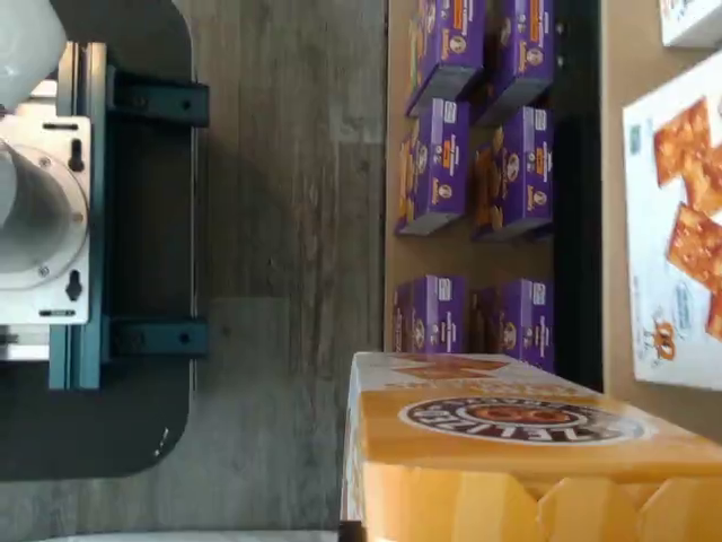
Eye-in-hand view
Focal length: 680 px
Pick the nearer of the point at [639, 334] and the point at [220, 298]. Of the point at [639, 334] and the point at [220, 298], the one in front from the camera's view is the point at [639, 334].
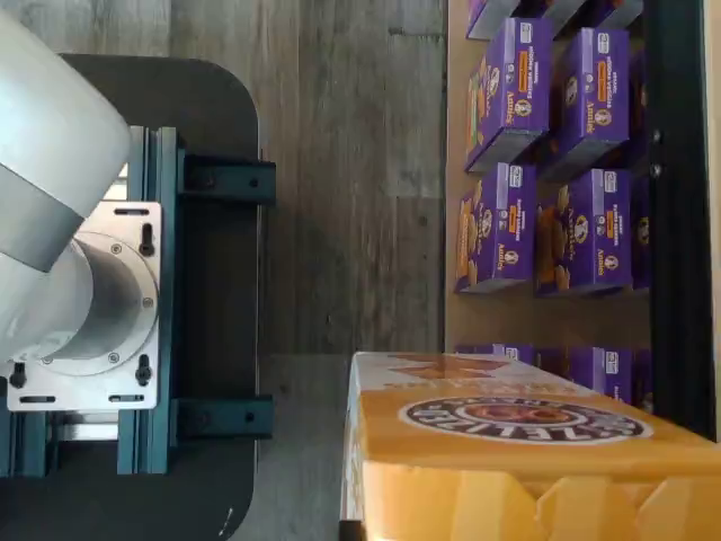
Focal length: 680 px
Pick the nearer of the point at [673, 320] and the point at [436, 28]. Of the point at [673, 320] and the point at [436, 28], the one in front from the camera's view is the point at [673, 320].
